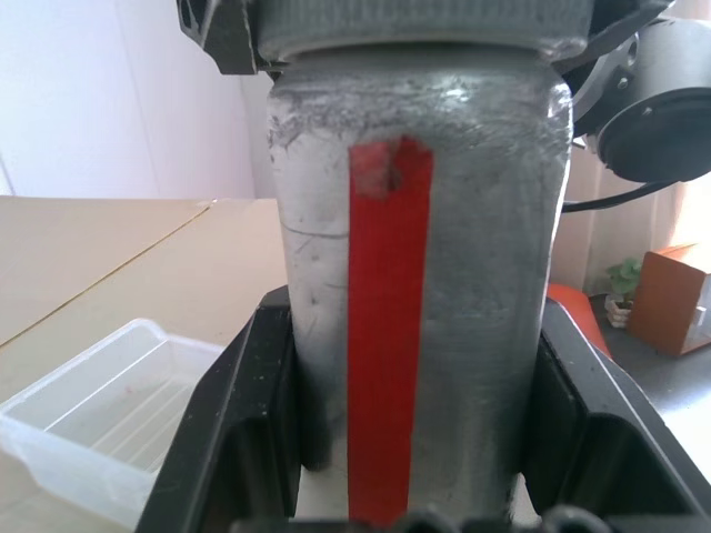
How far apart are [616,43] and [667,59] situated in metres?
0.183

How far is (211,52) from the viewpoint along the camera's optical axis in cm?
6.5

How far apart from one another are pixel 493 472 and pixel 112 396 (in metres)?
0.233

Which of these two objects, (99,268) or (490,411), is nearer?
(490,411)

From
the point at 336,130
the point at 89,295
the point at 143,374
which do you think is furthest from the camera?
the point at 89,295

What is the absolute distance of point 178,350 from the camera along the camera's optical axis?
27.1 centimetres

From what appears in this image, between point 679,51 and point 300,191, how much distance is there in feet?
0.752

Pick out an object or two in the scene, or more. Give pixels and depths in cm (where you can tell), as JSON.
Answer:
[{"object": "clear plastic box", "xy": [101, 412]}, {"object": "jar", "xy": [389, 334], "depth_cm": 5.9}]

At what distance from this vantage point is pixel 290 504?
2.62 inches

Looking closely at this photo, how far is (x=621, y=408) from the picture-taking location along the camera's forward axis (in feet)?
0.191

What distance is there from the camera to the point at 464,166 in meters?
0.055

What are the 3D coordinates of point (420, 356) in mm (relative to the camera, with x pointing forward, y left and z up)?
(60, -9, -12)

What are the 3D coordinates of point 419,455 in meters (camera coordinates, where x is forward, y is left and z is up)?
(0.066, -0.010, -0.028)

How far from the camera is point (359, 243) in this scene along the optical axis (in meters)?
0.057

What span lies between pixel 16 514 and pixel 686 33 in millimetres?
370

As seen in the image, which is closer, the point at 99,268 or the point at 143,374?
the point at 143,374

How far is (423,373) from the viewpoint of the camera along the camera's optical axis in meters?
0.061

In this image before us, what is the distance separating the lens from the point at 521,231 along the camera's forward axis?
0.188ft
